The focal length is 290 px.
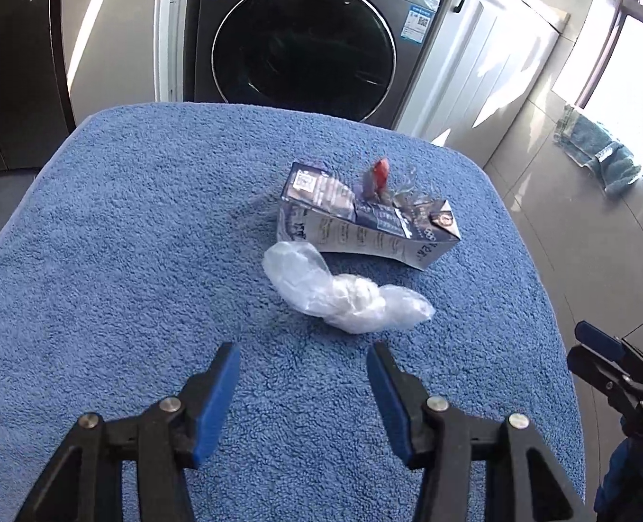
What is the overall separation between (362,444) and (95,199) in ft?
0.906

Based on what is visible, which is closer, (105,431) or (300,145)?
(105,431)

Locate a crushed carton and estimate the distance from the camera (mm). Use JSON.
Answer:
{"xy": [365, 232], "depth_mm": 187}

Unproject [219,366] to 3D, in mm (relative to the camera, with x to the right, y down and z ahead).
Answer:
(-37, 39, 97)

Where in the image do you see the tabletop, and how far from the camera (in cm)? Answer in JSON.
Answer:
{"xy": [118, 284], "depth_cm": 16.0}

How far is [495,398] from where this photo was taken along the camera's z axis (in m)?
0.179

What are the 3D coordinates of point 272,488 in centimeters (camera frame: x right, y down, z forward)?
(-2.4, 11.9, 11.7)

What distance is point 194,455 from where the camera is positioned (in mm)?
58

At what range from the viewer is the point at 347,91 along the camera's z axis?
0.694 metres

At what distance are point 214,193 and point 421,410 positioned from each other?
0.219 m

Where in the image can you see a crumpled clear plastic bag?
[345,293]

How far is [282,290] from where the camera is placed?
0.146 metres

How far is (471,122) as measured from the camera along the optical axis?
804 mm

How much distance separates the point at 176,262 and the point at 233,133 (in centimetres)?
17.5

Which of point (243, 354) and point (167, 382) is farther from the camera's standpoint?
point (243, 354)

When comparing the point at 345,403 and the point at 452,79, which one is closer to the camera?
the point at 345,403

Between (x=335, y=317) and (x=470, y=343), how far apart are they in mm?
121

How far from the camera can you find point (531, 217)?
2.386 feet

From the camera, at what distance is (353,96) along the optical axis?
70.6 centimetres

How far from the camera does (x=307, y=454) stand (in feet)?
0.432
